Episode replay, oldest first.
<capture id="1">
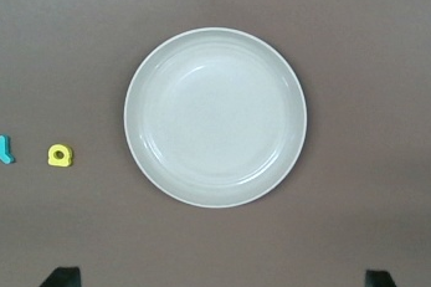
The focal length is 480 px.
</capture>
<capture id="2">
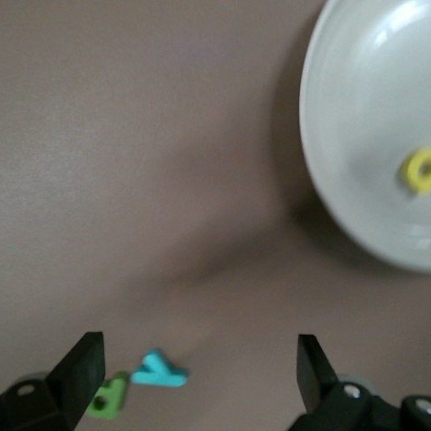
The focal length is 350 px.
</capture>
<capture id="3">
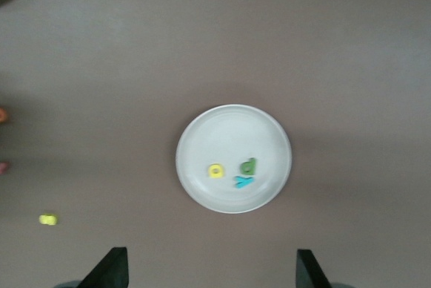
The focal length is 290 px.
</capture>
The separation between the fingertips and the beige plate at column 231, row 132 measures 0.357m.
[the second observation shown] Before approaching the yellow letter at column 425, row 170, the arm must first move 0.138m right and 0.082m up.
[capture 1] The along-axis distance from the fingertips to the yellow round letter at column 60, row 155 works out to 0.388m.
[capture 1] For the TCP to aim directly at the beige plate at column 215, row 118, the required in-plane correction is 0.034m left and 0.002m up.
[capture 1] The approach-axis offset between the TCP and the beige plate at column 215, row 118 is 0.381m.
